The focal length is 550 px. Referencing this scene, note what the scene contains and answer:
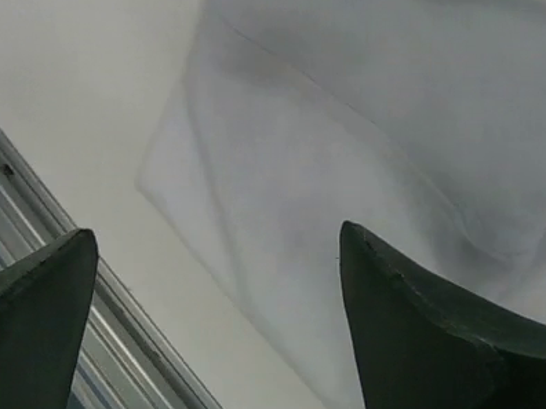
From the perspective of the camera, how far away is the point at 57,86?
1.061 feet

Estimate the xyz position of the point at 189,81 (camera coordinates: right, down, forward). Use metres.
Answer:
(-0.041, -0.060, 0.263)

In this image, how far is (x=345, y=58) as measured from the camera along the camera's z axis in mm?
215

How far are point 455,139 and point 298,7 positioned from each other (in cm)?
8.1

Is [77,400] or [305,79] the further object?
[77,400]

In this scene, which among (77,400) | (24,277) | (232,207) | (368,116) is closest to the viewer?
(24,277)

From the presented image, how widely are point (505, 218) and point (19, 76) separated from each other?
30.0 cm

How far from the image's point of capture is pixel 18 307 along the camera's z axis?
9.5 cm

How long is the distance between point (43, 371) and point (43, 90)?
267 millimetres

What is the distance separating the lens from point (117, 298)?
35.6 cm

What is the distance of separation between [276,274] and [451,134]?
0.368 ft

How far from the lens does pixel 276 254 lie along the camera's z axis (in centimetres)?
26.8

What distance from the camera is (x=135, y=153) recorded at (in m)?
0.303

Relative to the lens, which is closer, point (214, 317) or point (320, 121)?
point (320, 121)

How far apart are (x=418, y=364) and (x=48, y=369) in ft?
0.239

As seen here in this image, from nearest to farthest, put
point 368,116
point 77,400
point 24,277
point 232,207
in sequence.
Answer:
point 24,277
point 368,116
point 232,207
point 77,400

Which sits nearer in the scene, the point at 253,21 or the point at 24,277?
the point at 24,277

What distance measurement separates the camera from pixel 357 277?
0.433ft

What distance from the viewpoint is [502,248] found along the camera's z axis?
207 millimetres

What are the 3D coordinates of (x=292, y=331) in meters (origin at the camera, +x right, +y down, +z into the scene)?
(0.010, 0.063, 0.279)

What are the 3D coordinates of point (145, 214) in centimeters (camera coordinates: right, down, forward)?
(-7.4, 0.5, 31.4)

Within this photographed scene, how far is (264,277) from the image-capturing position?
278 mm

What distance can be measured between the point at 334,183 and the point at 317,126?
0.026 m
